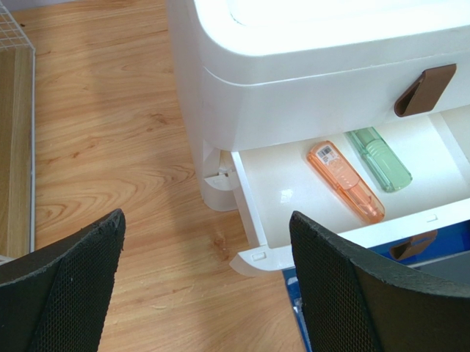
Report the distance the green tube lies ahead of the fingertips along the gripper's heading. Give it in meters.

0.101m.

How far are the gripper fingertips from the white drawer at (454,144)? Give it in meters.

0.290m.

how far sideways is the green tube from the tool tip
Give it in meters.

Right 0.164m.

